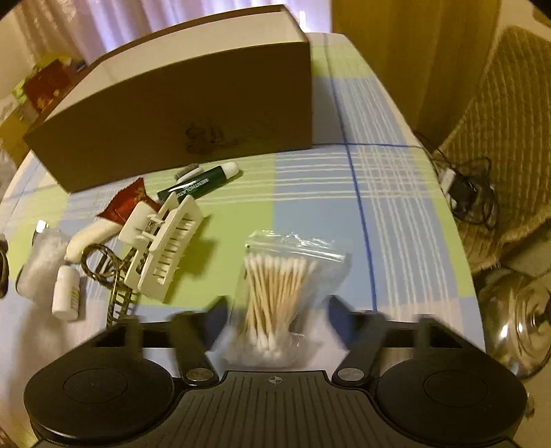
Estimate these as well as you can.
**Depth of the red packet located at 126,205 from the viewer (cm)? Number only.**
17.8

**Depth of point 190,93 from the viewer (cm)? Number only.**
19.1

**Depth of the dark green tube located at 200,184 from the viewer (cm)? Number only.**
23.4

**Depth of point 458,154 from the viewer (cm)? Number only.**
61.7

**Depth of the white plastic clip located at 162,248 from the viewer (cm)? Number only.**
17.3

**Depth of point 79,263 from the viewer (cm)? Number only.**
21.5

**what is distance of the small white bottle located at 67,291 to the camera
In cm, please. Number only.**
17.3

